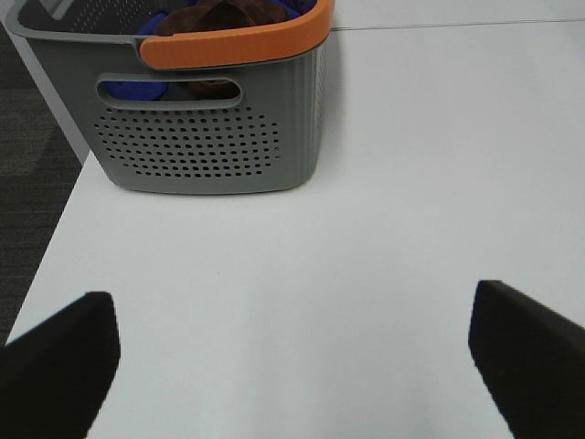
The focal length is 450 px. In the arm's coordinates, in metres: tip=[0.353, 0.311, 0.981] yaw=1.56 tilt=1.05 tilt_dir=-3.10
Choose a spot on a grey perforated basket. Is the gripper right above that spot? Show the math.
Grey perforated basket: pixel (202, 136)
Spot straight below the gripper: below the picture
Gap right in the picture: about -0.089 m
Gap up in the picture: about 0.250 m
Picture right, in the arm's axes = (cos(yaw), sin(yaw)) = (cos(1.56), sin(1.56)) = (0.011, 1.000)
Picture up, in the arm's axes = (-sin(yaw), cos(yaw)) = (-1.000, 0.011)
Move = gap right * picture right + gap up * picture up = -0.089 * (0.011, 1.000) + 0.250 * (-1.000, 0.011) = (-0.251, -0.086) m
New position = tip + move = (0.353, 0.311) + (-0.251, -0.086) = (0.102, 0.225) m
Distance to move = sqrt((-0.251)^2 + (-0.086)^2) = 0.265 m
Lined up (within 0.02 m)? 0.265 >= 0.02, so no
